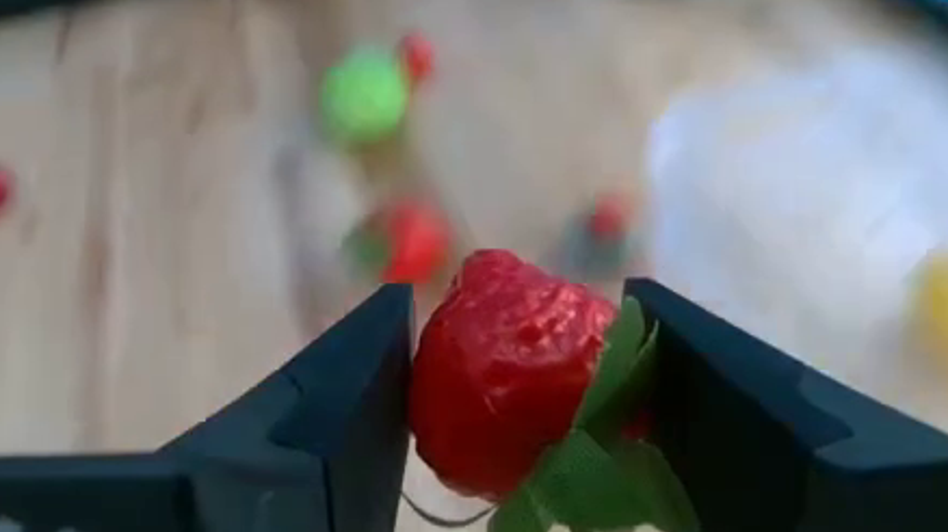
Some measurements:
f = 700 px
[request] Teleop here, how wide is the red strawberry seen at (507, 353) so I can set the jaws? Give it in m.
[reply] 0.021 m
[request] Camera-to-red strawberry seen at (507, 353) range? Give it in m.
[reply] 0.087 m
